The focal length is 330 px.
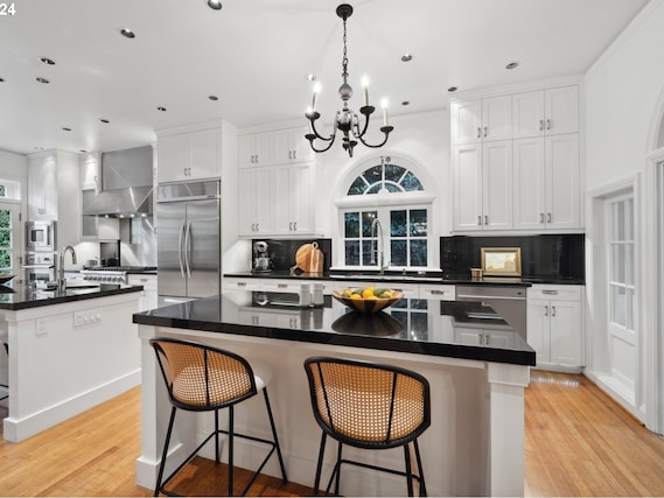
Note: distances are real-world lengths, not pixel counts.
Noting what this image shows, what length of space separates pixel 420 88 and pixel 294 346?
3.02m

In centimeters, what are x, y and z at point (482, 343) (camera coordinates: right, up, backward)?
(53, -33, -115)

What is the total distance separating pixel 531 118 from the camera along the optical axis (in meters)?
3.24

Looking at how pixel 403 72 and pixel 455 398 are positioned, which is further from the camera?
pixel 403 72

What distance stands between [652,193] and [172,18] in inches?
138

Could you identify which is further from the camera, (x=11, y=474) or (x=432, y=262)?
(x=432, y=262)

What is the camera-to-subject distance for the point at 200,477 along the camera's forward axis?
177cm

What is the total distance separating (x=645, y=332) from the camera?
7.31 feet

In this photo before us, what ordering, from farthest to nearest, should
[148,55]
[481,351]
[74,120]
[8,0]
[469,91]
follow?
[74,120]
[469,91]
[148,55]
[8,0]
[481,351]

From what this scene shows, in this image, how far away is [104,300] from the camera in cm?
266

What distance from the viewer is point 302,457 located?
1716 millimetres

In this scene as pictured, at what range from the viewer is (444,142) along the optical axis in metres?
3.88

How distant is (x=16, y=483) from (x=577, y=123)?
4.88m

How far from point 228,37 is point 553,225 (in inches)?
132

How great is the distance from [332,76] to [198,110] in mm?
1777

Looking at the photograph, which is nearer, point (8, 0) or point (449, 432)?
point (449, 432)

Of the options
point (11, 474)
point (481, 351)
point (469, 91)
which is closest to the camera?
point (481, 351)

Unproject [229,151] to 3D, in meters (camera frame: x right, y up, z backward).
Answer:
(-1.34, 1.29, -4.32)

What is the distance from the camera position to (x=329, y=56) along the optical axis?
280cm

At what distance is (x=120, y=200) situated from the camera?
5.08m

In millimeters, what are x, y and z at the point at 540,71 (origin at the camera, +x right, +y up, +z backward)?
(1953, 1657, -3037)

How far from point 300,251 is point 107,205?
3.27m

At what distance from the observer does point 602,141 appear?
2.80 metres
